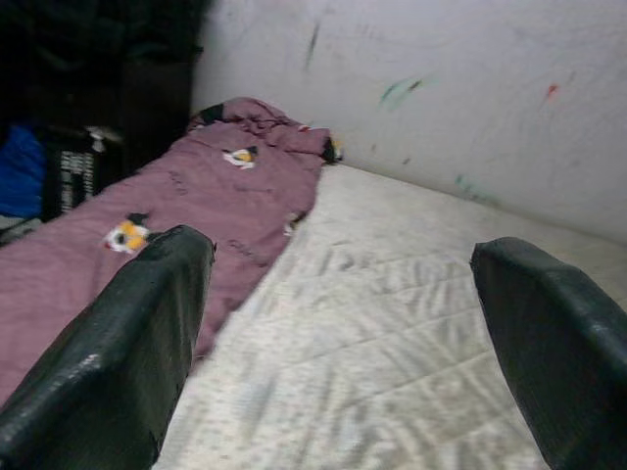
- How much extra distance from the camera does the spot at pixel (262, 203) have compared with the spot at pixel (475, 403)? I need it in cm.
- The gap is 34.4 cm.
- Is the distance from the camera to the spot at pixel (203, 238) smaller than the distance from the camera to the spot at pixel (246, 400)? Write 1 for yes and 0 for no.
- 1
- Of the two, the spot at pixel (552, 111) and the spot at pixel (154, 327), which is closest to the camera?
- The spot at pixel (154, 327) is the nearer one.
- How much distance separates the camera from the spot at pixel (190, 134)? I need it in cm.
- About 122.2 cm.
- need distance the spot at pixel (154, 327) to the spot at pixel (262, 203)
I need it in cm.
- approx 88.0 cm
